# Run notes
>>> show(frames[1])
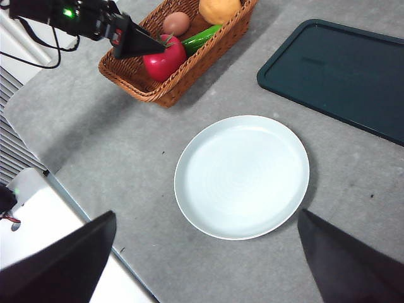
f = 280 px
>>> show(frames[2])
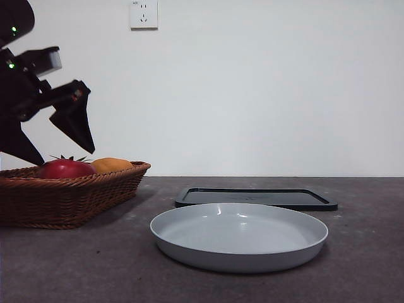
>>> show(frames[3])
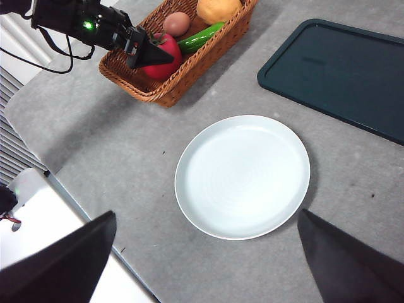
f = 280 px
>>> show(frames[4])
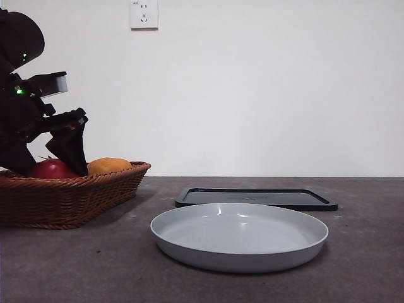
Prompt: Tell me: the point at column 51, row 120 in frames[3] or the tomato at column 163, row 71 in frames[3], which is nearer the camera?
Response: Should be the tomato at column 163, row 71 in frames[3].

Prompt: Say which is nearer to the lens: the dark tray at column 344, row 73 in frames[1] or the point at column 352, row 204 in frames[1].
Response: It looks like the point at column 352, row 204 in frames[1] is nearer.

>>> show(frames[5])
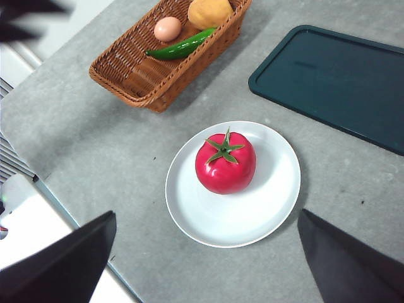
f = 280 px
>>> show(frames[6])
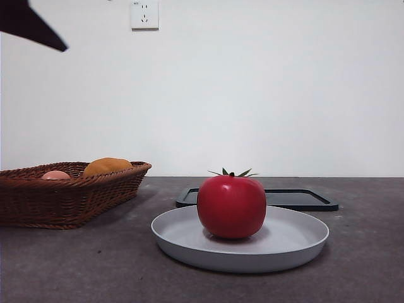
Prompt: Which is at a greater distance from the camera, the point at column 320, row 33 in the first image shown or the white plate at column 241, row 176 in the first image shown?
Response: The point at column 320, row 33 in the first image shown.

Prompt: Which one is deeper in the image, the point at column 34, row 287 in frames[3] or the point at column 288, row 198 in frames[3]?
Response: The point at column 288, row 198 in frames[3] is the more distant one.

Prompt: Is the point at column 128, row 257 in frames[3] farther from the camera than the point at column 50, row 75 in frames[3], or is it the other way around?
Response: The point at column 50, row 75 in frames[3] sits farther back.

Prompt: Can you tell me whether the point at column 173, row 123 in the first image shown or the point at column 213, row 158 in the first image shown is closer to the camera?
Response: The point at column 213, row 158 in the first image shown is closest.

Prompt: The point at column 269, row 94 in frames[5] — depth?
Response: Estimated at 44.7 centimeters.

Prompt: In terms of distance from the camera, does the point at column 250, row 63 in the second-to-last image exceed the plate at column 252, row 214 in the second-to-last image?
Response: Yes.

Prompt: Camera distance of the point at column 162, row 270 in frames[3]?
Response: I'd say 37.0 centimeters.

